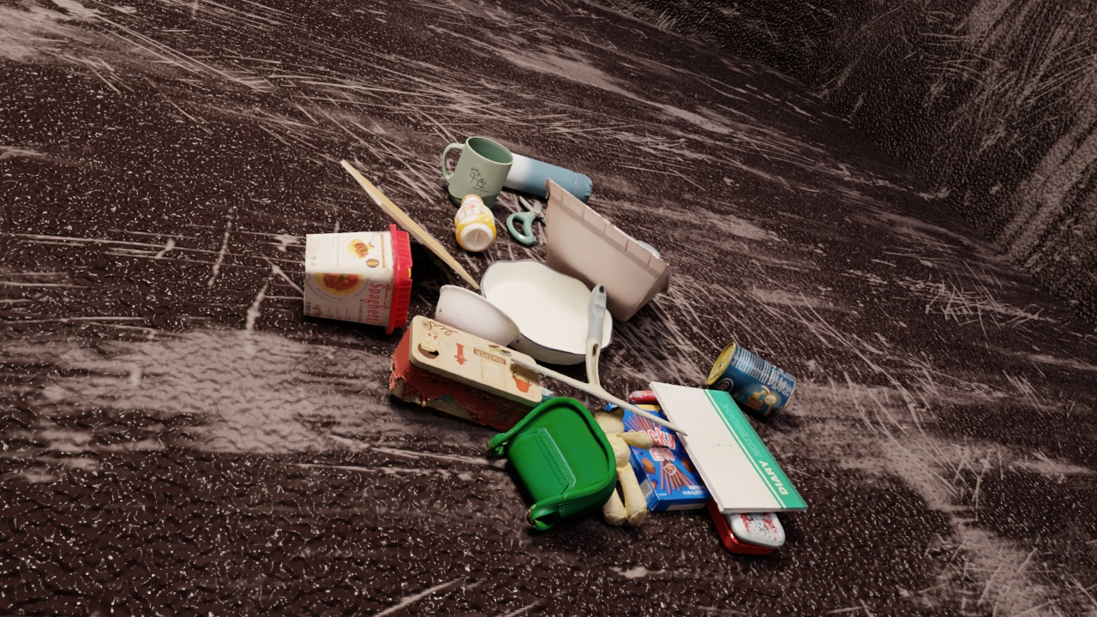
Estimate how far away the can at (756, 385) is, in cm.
120.2
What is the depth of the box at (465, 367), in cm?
93.3
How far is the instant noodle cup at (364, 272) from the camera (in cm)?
97.3
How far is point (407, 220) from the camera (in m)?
1.07
